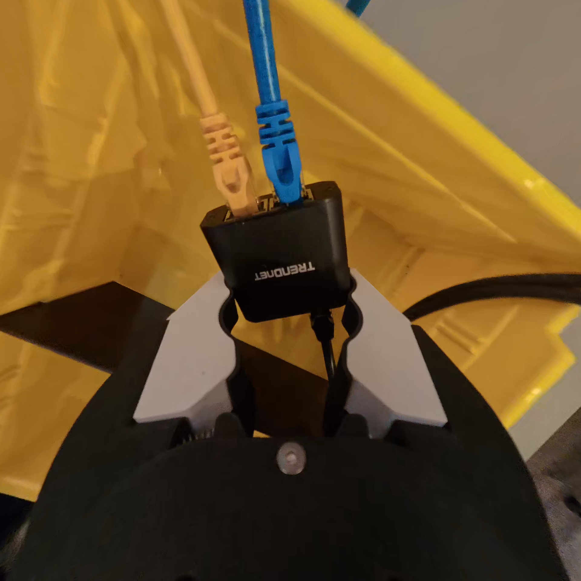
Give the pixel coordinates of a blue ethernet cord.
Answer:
[276,132]

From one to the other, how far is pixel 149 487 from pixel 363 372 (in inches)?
2.20

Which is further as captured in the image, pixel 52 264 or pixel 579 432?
pixel 579 432

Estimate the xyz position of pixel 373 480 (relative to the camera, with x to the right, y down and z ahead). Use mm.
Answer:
(16, 36, 47)

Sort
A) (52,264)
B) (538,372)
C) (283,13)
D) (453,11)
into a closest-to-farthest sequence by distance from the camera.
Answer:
(283,13) → (538,372) → (52,264) → (453,11)

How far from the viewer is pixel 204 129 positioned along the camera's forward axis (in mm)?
79

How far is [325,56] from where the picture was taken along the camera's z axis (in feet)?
0.219

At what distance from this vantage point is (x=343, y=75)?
69 mm

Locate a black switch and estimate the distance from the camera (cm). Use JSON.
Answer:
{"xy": [276, 245], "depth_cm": 9.8}

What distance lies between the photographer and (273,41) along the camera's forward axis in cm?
6.6

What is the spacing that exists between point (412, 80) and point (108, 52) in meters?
0.109

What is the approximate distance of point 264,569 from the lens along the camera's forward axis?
37mm

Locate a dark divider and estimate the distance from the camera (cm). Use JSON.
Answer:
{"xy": [94, 311], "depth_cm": 13.6}

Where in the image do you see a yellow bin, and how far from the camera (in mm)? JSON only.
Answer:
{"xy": [408, 157], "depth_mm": 88}

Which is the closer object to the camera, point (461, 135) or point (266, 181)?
point (461, 135)

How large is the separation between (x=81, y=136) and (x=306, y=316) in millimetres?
156

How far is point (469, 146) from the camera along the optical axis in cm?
6.8

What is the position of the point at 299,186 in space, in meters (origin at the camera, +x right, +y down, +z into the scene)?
(0.003, -0.038, 0.089)

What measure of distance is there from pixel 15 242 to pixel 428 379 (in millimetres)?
157

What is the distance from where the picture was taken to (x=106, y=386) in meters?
0.067

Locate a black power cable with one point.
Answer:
[503,289]

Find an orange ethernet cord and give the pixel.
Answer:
(224, 151)

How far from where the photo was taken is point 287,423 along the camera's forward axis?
13.9 cm
